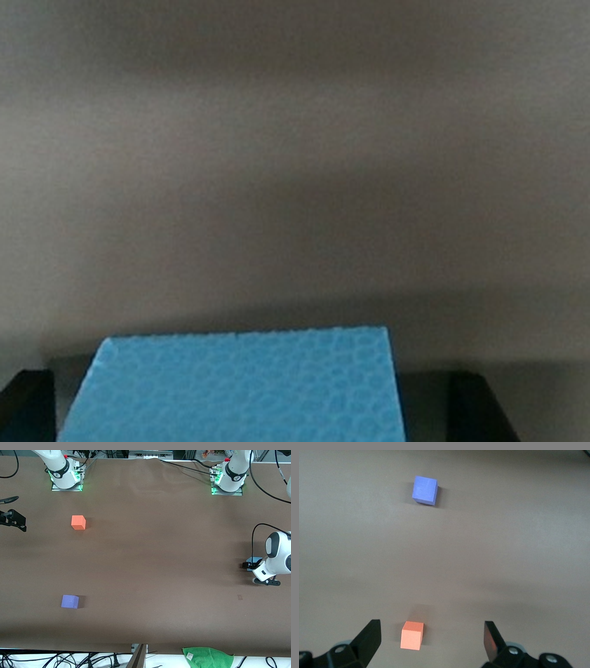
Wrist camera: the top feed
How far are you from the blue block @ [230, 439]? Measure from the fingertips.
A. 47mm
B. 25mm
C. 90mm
A.
